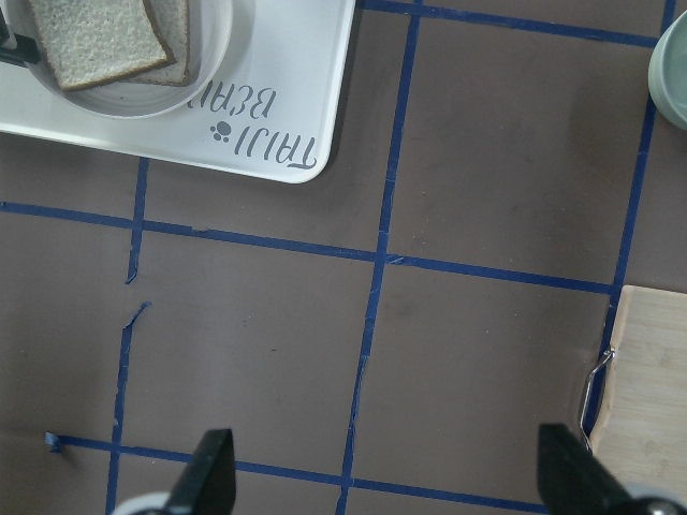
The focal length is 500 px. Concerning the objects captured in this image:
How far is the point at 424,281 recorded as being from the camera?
1.637 ft

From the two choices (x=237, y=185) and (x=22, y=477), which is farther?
(x=22, y=477)

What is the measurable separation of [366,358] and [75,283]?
0.304 metres

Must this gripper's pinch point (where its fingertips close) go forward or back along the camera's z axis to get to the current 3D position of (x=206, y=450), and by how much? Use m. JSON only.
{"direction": "back", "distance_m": 0.028}

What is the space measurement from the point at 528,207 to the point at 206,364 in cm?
35.9

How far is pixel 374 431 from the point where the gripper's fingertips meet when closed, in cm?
37.6

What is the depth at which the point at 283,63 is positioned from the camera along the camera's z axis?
480 millimetres

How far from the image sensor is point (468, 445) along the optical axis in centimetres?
51.6

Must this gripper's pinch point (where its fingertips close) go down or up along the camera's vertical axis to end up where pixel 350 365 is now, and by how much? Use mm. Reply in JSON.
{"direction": "down", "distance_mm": 51}

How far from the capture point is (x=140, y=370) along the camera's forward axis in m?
0.513

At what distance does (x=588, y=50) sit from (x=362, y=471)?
18.65 inches

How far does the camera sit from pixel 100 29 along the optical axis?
1.479ft

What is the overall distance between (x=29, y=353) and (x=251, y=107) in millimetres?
341

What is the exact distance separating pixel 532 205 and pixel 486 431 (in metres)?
0.235

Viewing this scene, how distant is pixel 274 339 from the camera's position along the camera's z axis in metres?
0.508

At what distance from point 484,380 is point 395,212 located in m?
0.193

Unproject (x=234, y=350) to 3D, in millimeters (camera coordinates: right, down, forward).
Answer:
(-112, 93, 510)

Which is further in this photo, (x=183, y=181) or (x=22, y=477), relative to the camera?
(x=22, y=477)

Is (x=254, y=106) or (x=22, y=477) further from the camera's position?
(x=22, y=477)

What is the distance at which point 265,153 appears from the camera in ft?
1.602

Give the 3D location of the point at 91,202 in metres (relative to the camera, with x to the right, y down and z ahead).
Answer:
(-0.251, -0.057, 0.495)

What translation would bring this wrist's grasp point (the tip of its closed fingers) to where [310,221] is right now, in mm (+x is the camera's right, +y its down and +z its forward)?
(-46, -95, 335)

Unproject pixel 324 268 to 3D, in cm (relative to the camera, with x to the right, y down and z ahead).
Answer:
(-2.0, 1.0, 50.0)

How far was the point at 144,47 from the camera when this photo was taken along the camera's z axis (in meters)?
0.450

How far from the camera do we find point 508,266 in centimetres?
49.5
